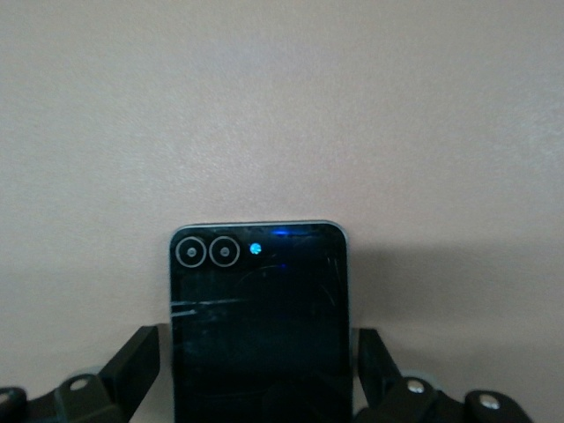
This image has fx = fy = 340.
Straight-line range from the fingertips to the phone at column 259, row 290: 4.2 centimeters.
